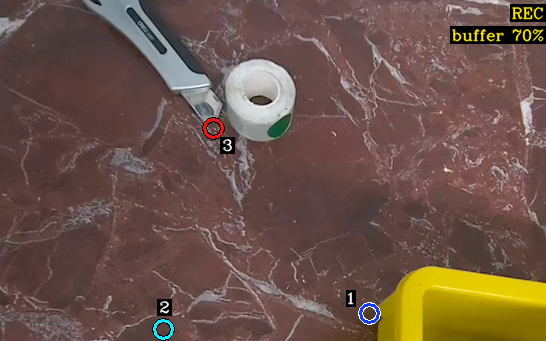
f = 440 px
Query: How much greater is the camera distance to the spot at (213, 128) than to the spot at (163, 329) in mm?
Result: 65 mm
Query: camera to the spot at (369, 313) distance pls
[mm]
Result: 312 mm
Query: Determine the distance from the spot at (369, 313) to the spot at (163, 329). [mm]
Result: 146 mm
